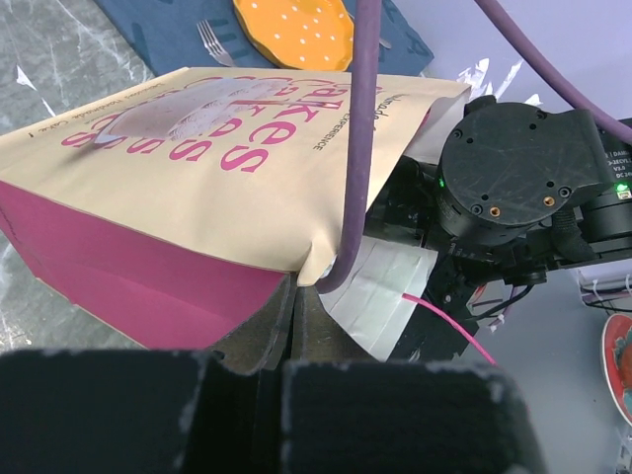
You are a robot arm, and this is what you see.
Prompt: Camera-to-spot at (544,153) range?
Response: about 16.1cm

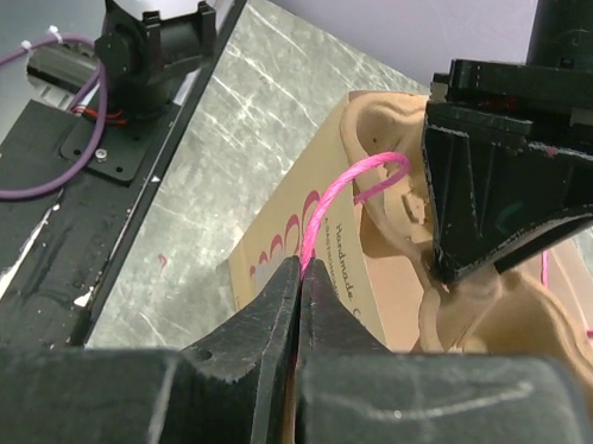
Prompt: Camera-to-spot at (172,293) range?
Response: about 44.1cm

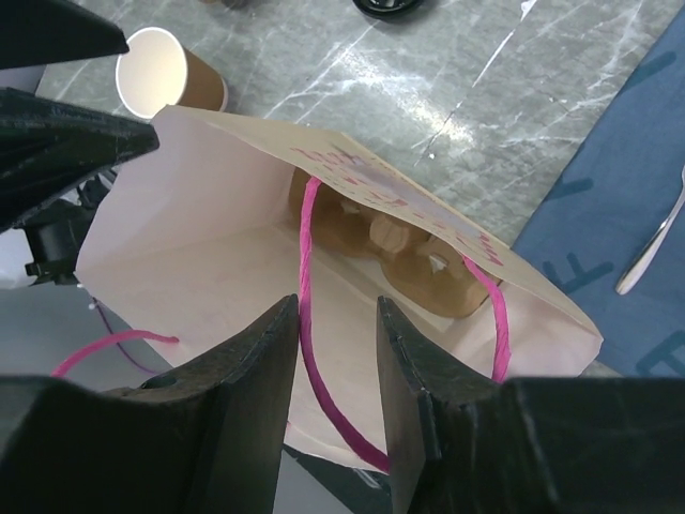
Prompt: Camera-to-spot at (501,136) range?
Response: about 41.0cm

